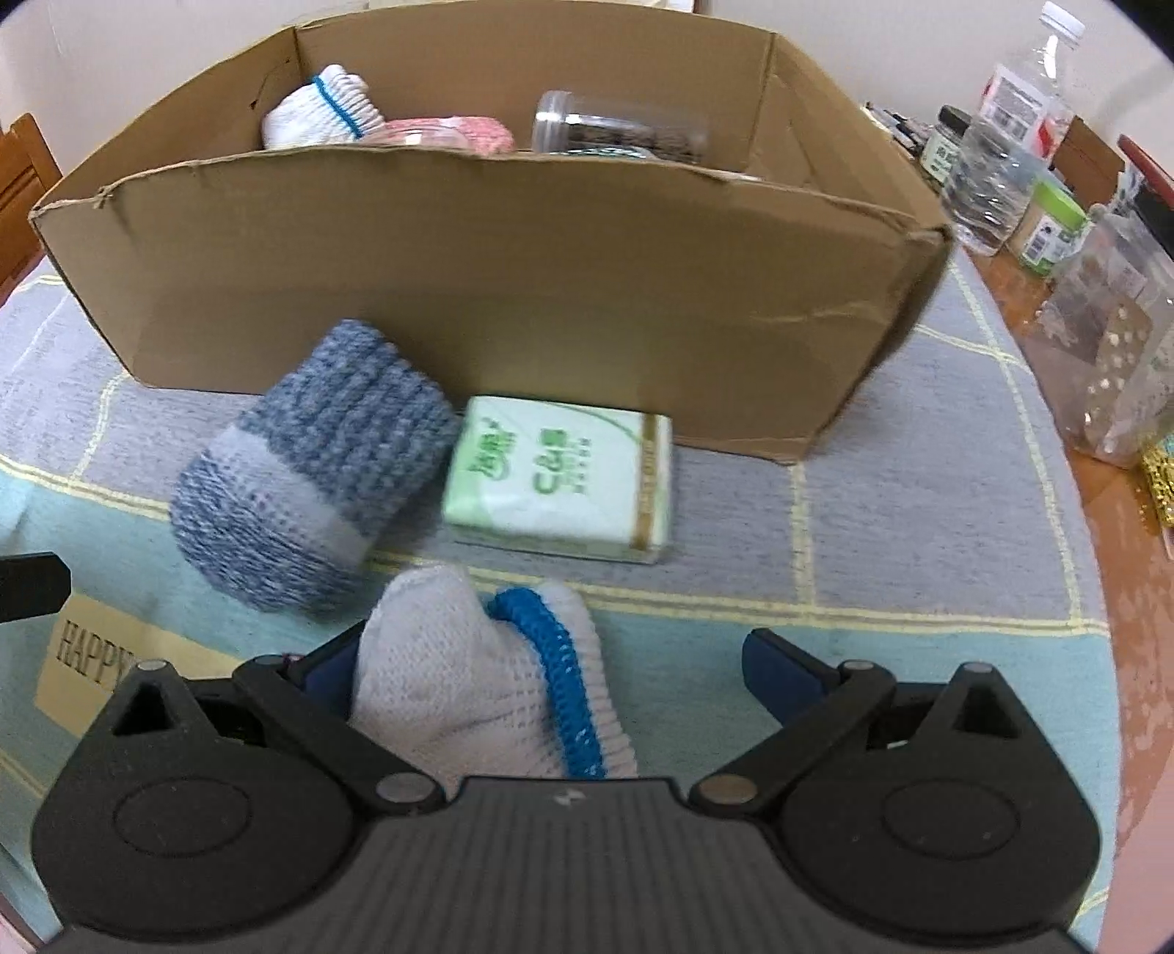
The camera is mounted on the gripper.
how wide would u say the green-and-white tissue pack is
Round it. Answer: 6 cm
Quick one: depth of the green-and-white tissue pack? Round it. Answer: 15 cm
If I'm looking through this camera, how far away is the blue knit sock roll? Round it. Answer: 12 cm
